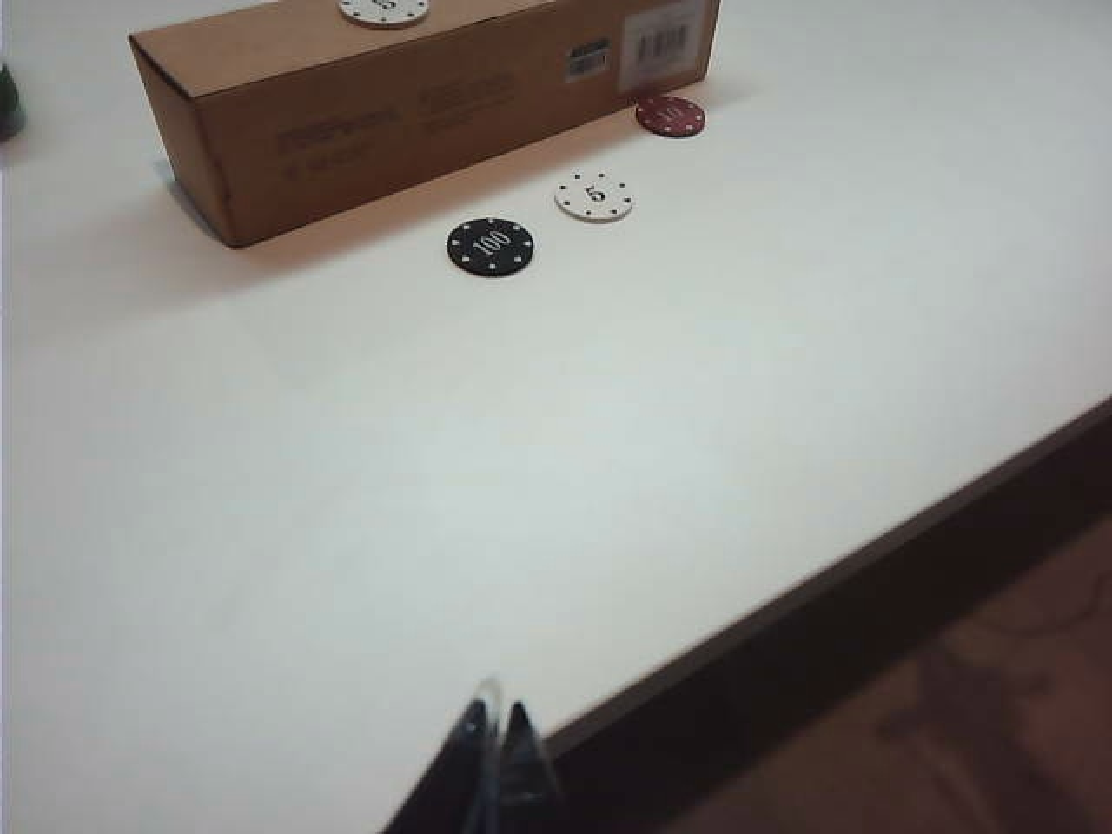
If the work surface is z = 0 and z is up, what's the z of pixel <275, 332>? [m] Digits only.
0.000
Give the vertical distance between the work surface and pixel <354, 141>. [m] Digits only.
0.031
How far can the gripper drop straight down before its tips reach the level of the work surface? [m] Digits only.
0.124
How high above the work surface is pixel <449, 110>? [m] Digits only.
0.031
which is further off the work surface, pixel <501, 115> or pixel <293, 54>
pixel <293, 54>
